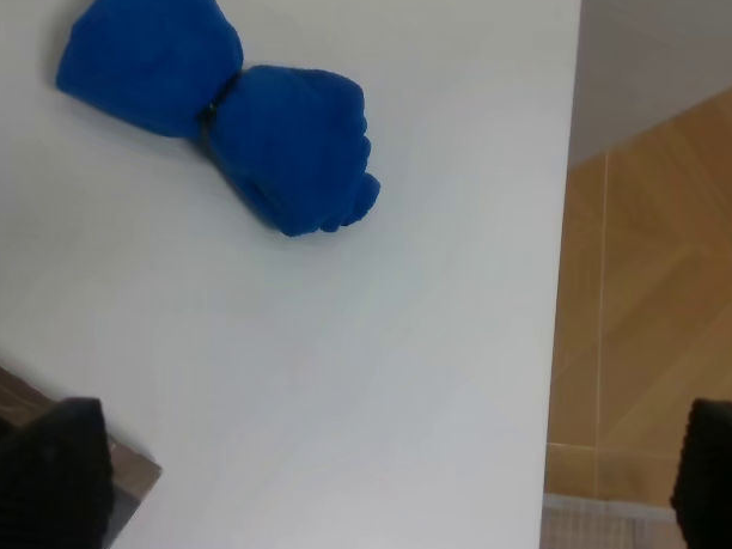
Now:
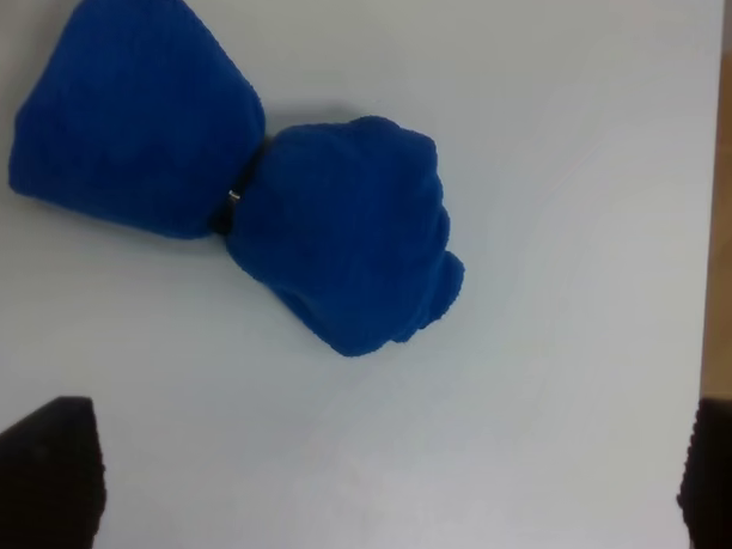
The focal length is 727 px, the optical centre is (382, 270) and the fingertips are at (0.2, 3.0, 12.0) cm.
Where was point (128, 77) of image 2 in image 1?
[153, 9]
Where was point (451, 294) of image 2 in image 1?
[369, 202]
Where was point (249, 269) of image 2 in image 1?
[222, 159]
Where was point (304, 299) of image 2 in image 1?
[260, 185]
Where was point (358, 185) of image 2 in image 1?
[308, 106]
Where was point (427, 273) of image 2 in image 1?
[352, 177]
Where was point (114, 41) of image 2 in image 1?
out of view
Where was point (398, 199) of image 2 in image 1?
[335, 121]
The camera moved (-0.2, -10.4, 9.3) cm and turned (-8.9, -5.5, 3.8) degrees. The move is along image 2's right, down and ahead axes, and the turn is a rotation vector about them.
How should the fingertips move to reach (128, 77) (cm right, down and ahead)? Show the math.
Match in image 1: (153, 9)
Lens distortion: small
With the camera's turn undone = (153, 9) rotated by (8.9, 5.5, -3.8) degrees = (194, -103)
Parallax in y = -103 - 77 = -180 px
Pixels from centre = -103 - 270 = -373 px
Depth = (focal length * move down - pixels from centre * move ahead) / parallax = (727 * (-10.4) - (-373) * 9.3) / (-180) = (-7560.8 - (-3468.9)) / (-180) = -4091.9 / (-180) = 22.7 cm
Right of the camera = (x - centre x) * depth / focal length = (128 - 382) * 22.7 / 727 = -7.9 cm
Down from the camera = (y - centre y) * depth / focal length = (77 - 270) * 22.7 / 727 = -6.0 cm
From the fingertips = (right, down, depth) - fingertips = (-7.9, -6.0, 22.7) - (0.2, 3.0, 12.0) = (-8.1, -9.0, 10.7) cm
Between the fingers? no
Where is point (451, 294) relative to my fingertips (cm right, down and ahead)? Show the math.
Match in image 1: (369, 202)
Lens distortion: small
With the camera's turn undone = (369, 202) rotated by (8.9, 5.5, -3.8) degrees = (431, 84)
Parallax in y = 84 - 294 = -210 px
Pixels from centre = 84 - 270 = -186 px
Depth = (focal length * move down - pixels from centre * move ahead) / parallax = (727 * (-10.4) - (-186) * 9.3) / (-210) = (-7560.8 - (-1729.8)) / (-210) = -5831 / (-210) = 27.8 cm
Right of the camera = (x - centre x) * depth / focal length = (451 - 382) * 27.8 / 727 = 2.6 cm
Down from the camera = (y - centre y) * depth / focal length = (294 - 270) * 27.8 / 727 = 0.9 cm
From the fingertips = (right, down, depth) - fingertips = (2.6, 0.9, 27.8) - (0.2, 3.0, 12.0) = (2.4, -2.1, 15.8) cm
Between the fingers? no
